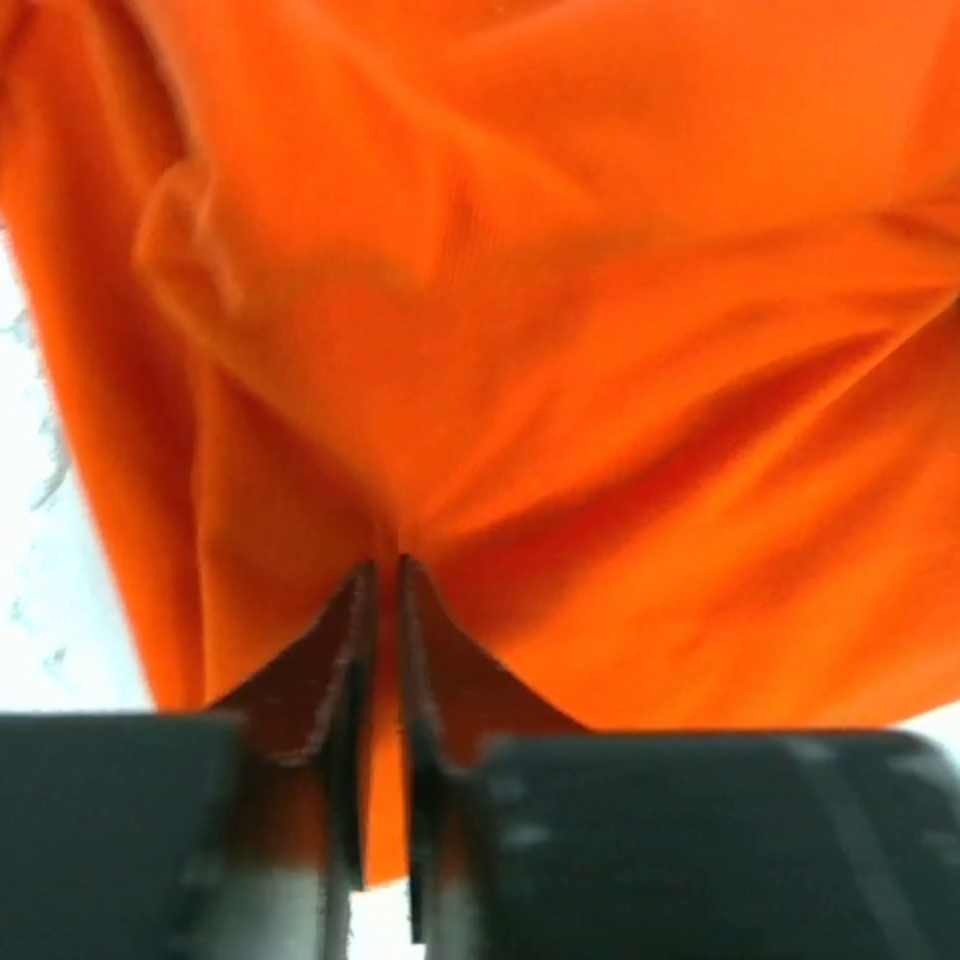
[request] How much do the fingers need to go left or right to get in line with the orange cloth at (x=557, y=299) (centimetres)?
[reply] Best guess: 3.1 centimetres right.
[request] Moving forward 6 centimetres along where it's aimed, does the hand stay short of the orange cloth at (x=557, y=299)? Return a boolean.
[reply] False
